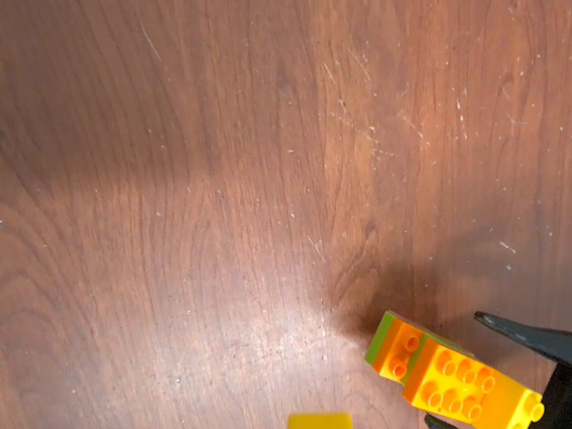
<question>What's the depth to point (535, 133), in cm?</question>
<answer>Roughly 26.1 cm.</answer>
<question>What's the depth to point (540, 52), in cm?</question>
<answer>Roughly 25.4 cm.</answer>
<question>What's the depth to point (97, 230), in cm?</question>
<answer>Roughly 18.8 cm.</answer>
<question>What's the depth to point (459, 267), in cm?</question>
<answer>Roughly 25.4 cm.</answer>
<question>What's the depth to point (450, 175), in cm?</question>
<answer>Roughly 24.3 cm.</answer>
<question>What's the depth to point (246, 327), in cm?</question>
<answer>Roughly 21.4 cm.</answer>
